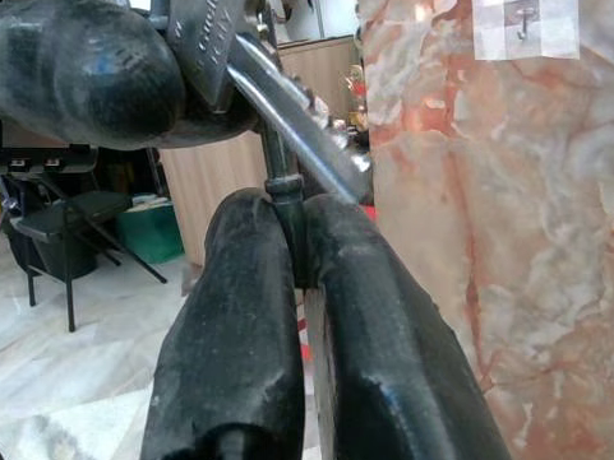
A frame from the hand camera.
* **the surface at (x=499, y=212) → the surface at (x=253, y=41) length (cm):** 60.1
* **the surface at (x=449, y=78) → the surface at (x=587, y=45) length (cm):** 15.2
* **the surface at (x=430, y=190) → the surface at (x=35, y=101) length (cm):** 63.1
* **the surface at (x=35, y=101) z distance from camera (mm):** 95
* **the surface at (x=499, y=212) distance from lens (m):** 0.628
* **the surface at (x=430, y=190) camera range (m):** 0.687
